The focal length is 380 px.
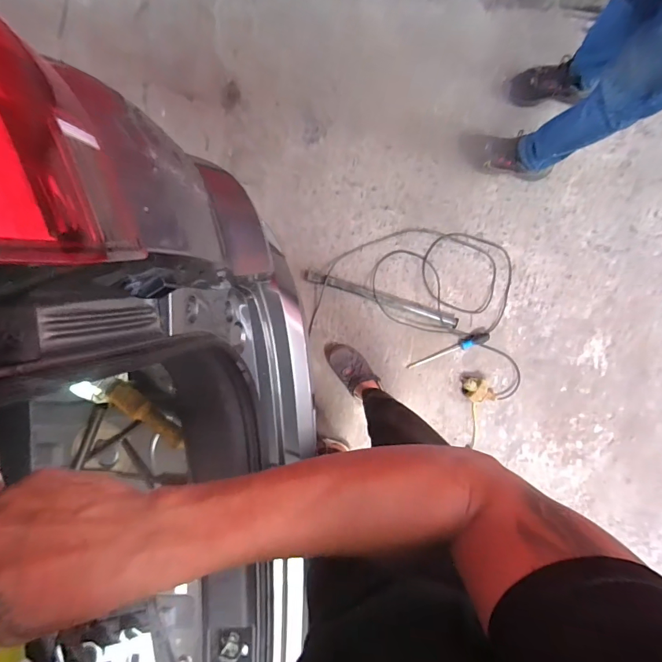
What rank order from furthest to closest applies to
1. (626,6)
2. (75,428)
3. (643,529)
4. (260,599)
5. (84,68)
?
(643,529)
(84,68)
(626,6)
(75,428)
(260,599)

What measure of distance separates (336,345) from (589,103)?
0.90m

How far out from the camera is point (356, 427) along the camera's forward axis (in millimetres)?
1280

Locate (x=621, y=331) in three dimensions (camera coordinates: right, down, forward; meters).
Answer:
(0.977, 0.003, 1.296)

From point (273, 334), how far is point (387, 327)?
0.67 metres

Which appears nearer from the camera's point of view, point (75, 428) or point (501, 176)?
point (75, 428)

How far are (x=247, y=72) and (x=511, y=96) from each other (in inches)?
34.23

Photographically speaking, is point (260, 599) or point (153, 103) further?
point (153, 103)

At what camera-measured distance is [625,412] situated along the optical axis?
51.74 inches

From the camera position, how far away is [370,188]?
4.208 ft

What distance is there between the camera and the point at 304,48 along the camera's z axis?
1.29 metres

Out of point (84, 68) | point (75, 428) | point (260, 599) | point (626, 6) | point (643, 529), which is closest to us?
point (260, 599)

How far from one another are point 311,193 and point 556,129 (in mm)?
719

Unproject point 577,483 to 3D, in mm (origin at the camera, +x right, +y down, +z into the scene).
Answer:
(868, 537, 1354)

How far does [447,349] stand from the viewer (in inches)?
50.80

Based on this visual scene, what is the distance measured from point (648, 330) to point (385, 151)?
1.07 meters

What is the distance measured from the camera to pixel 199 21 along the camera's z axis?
1.25 m

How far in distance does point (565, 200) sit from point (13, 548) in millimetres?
1563

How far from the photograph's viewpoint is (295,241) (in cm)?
128.6

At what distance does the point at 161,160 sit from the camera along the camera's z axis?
0.980 ft

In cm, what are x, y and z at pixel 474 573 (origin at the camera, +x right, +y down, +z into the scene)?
(8.9, 14.9, 23.7)

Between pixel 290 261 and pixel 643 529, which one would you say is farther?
pixel 643 529

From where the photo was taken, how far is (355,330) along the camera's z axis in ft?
4.26
